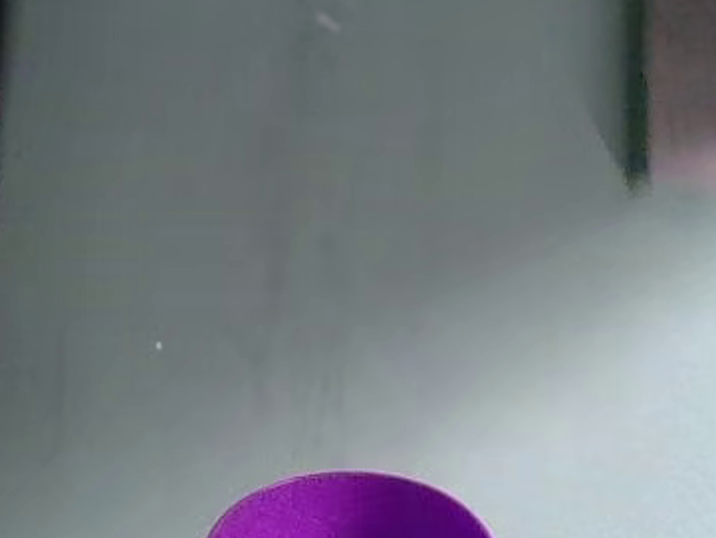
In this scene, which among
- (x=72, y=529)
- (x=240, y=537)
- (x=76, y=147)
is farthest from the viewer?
(x=76, y=147)

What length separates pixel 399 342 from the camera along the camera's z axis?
71.6cm

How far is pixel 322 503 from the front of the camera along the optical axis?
0.519 feet

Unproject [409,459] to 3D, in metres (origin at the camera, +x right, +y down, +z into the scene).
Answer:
(0.046, 0.171, 0.703)

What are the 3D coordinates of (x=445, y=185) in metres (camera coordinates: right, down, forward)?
(0.080, -0.077, 0.739)

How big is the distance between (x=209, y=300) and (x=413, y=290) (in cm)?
18.8

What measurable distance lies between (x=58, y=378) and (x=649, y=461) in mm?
539

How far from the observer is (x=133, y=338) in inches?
27.66

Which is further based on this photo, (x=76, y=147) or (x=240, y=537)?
(x=76, y=147)

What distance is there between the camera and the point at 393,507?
0.158 meters

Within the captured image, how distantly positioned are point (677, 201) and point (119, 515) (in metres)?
0.585

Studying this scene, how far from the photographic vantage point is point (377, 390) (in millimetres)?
709

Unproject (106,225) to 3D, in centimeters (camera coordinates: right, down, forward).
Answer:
(-23.5, -4.1, 71.5)

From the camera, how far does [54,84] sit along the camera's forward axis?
0.731 metres

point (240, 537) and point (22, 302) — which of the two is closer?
point (240, 537)

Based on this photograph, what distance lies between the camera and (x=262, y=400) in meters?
0.702

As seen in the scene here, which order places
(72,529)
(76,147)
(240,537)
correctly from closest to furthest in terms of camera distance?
(240,537) < (72,529) < (76,147)

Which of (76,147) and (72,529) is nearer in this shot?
(72,529)

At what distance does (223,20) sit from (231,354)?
0.319m

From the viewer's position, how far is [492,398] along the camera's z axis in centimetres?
71.4

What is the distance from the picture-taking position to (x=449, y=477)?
702 millimetres

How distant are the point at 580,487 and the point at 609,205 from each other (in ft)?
0.846

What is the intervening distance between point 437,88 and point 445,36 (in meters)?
0.052
